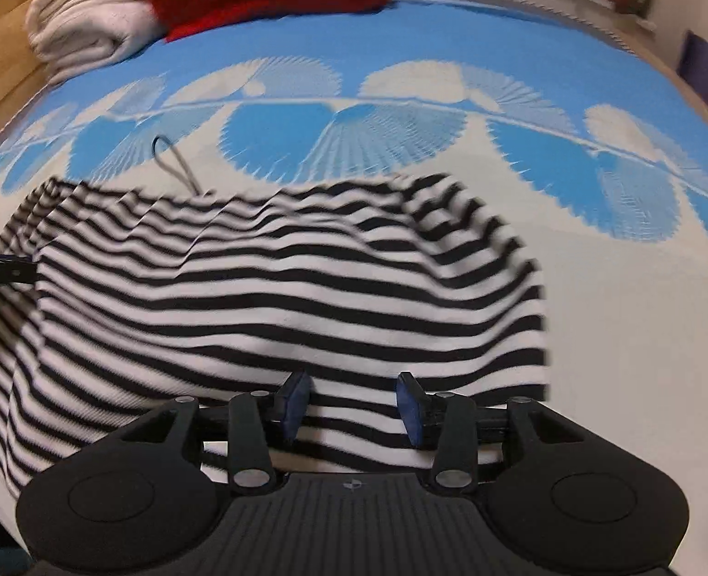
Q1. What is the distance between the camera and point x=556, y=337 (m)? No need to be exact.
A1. 0.20 m or so.

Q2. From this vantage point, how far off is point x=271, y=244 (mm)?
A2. Approximately 186 mm.

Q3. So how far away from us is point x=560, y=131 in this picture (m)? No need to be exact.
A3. 0.33 m from the camera.

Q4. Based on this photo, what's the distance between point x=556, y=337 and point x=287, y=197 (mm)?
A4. Around 199 mm.

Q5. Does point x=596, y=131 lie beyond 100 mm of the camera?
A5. Yep

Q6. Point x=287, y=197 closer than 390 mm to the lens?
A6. Yep

